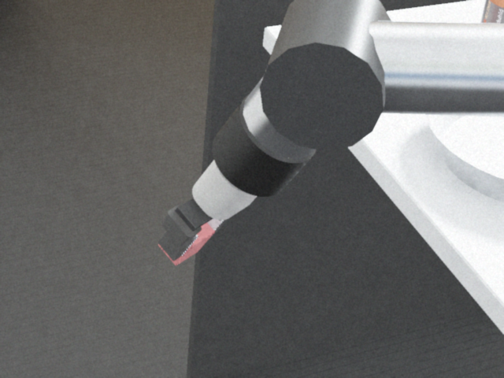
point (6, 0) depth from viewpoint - 3.1 m
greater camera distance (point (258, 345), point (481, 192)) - Point (258, 345)
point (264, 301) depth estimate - 2.0 m
